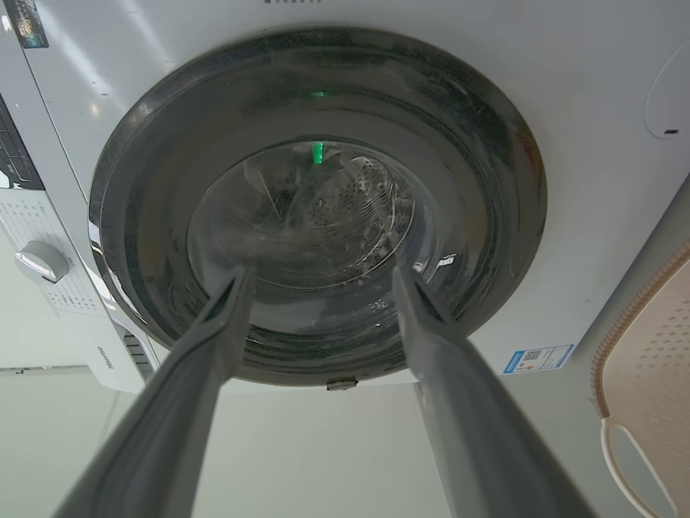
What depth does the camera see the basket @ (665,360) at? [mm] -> about 439mm
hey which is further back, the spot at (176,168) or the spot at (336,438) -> the spot at (336,438)
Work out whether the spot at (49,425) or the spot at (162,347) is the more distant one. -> the spot at (49,425)
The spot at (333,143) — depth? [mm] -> about 327mm
